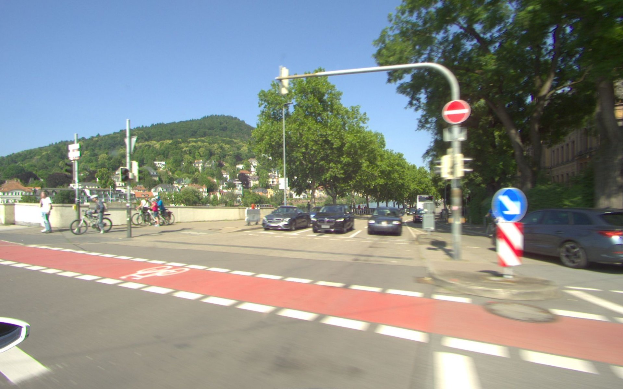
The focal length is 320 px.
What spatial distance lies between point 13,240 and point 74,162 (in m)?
4.03

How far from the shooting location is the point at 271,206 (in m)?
31.7

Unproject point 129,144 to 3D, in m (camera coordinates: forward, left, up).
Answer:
(13.49, 7.70, 2.27)

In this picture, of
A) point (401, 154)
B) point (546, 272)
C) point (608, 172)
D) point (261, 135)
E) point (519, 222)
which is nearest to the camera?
point (519, 222)

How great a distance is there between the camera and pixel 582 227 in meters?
7.59

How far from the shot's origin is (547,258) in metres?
9.66

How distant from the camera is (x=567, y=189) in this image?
16055 mm

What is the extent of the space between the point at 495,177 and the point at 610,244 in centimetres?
1677

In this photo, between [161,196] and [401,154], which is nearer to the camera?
[161,196]

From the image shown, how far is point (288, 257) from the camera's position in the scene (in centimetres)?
900

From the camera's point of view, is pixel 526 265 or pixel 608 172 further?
pixel 608 172

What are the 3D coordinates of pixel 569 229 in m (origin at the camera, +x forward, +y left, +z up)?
(7.86, -6.35, -0.69)

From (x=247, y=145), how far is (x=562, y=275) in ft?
115

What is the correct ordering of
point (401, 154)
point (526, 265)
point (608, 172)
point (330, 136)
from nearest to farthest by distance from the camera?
point (526, 265), point (608, 172), point (330, 136), point (401, 154)

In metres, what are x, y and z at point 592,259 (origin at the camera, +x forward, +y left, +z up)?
(7.22, -6.35, -1.28)

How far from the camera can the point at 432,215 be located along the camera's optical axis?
14773mm

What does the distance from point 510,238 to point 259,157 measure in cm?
3138

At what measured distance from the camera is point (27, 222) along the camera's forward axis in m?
16.7

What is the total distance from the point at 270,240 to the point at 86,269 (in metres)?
6.79

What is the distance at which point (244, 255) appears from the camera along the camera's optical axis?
373 inches

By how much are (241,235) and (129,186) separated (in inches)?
201

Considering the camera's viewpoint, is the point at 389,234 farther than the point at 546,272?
Yes

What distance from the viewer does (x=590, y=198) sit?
46.4 feet
